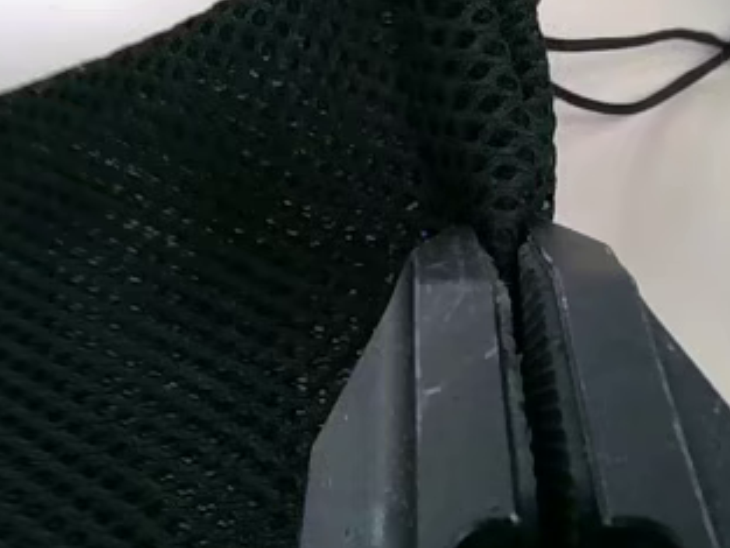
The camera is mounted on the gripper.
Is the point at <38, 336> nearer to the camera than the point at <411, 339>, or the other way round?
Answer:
the point at <411, 339>
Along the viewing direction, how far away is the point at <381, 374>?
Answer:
about 6.7 cm
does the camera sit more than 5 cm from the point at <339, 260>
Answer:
yes
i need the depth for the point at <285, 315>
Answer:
about 9.9 cm
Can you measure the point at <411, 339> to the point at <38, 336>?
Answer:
about 5.3 cm
